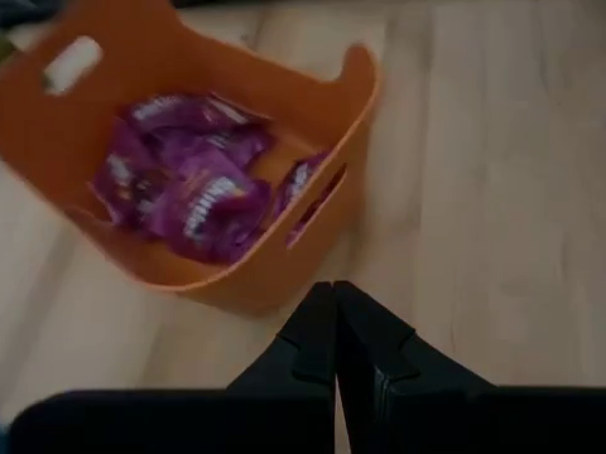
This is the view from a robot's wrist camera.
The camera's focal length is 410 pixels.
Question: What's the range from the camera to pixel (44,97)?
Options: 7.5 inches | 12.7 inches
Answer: 12.7 inches

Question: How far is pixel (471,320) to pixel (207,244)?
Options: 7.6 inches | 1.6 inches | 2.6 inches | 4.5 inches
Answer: 7.6 inches

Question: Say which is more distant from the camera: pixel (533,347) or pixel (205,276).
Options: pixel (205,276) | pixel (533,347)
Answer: pixel (205,276)

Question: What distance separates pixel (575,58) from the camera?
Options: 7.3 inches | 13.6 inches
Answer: 13.6 inches

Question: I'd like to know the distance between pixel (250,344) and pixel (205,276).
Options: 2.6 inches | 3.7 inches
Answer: 2.6 inches

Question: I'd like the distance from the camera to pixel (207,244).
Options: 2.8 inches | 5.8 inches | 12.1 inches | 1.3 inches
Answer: 12.1 inches

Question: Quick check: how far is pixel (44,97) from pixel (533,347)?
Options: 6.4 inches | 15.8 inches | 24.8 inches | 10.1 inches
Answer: 15.8 inches

